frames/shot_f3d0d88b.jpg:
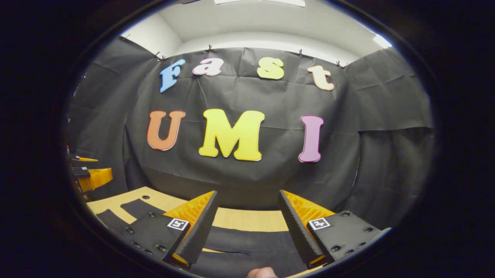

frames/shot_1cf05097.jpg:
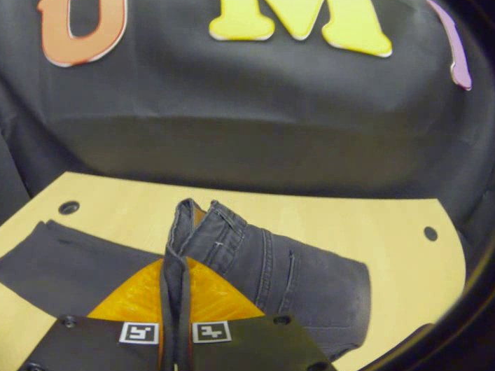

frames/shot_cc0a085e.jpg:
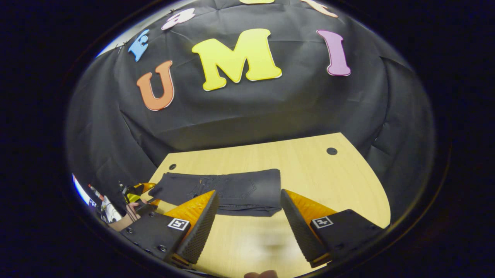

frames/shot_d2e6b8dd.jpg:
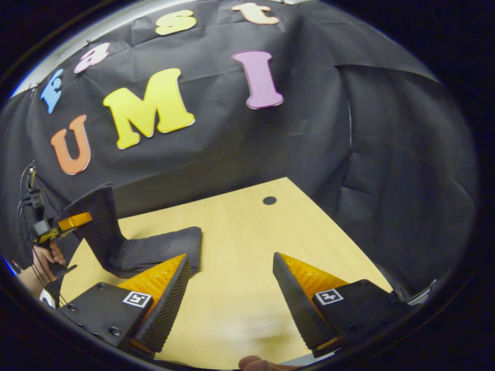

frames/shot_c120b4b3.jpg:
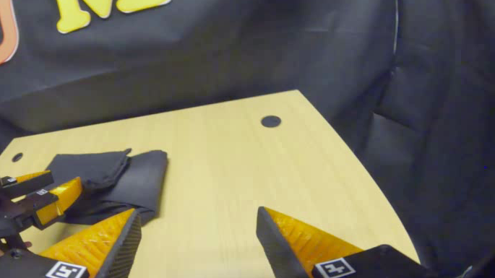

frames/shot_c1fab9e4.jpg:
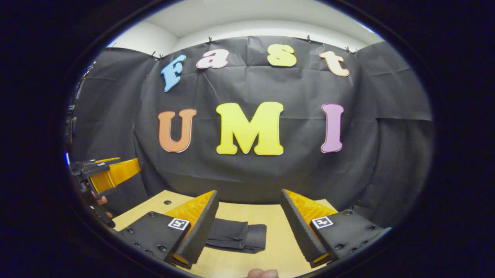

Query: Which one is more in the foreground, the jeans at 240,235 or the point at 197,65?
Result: The jeans at 240,235.
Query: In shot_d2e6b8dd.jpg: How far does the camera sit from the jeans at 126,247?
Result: 17.0 inches.
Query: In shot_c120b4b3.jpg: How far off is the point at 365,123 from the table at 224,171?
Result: 28.1 inches.
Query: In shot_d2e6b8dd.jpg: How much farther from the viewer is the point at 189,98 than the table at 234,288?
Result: 7.7 inches.
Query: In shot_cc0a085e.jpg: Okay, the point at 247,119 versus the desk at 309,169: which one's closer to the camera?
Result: The desk at 309,169.
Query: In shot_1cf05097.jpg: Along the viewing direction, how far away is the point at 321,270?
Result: 12.1 inches.
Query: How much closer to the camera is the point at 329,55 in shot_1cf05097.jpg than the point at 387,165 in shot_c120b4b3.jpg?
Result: 22.1 inches.
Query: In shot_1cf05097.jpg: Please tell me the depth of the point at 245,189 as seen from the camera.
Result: 19.6 inches.
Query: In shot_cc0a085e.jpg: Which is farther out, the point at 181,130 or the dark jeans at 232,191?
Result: The point at 181,130.
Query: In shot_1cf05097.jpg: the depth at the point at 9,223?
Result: 11.0 inches.
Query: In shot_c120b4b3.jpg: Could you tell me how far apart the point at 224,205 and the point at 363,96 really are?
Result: 26.7 inches.
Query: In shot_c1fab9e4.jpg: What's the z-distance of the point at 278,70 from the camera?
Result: 23.7 inches.
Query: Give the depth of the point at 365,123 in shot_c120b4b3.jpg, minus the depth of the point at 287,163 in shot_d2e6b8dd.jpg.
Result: 6.2 inches.
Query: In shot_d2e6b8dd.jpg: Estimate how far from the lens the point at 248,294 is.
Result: 11.4 inches.
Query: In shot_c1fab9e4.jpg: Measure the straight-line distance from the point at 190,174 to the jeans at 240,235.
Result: 18.7 inches.
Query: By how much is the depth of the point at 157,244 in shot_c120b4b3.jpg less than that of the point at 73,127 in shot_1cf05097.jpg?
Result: 2.6 inches.
